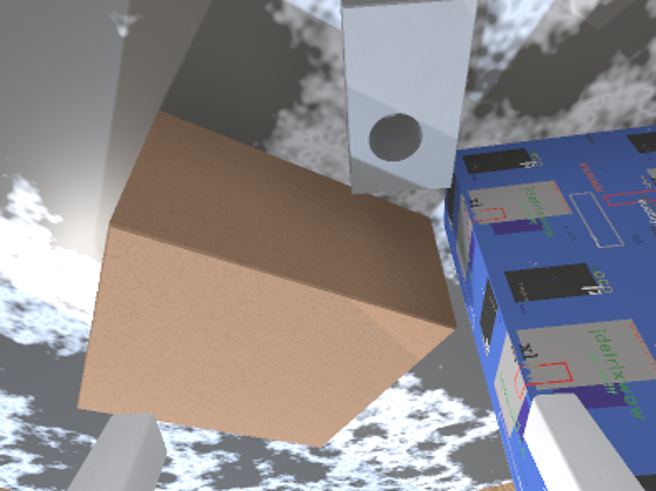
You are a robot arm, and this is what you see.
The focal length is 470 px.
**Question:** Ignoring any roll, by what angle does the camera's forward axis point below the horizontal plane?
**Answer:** 46 degrees.

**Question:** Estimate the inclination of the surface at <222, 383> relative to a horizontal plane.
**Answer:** 0 degrees.

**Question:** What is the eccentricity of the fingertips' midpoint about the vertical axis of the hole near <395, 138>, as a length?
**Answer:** 23 millimetres.

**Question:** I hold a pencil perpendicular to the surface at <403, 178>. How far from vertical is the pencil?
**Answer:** 0 degrees.

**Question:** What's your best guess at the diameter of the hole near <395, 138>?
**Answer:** 20 millimetres.

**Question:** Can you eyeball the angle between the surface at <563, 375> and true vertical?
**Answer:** 0 degrees.

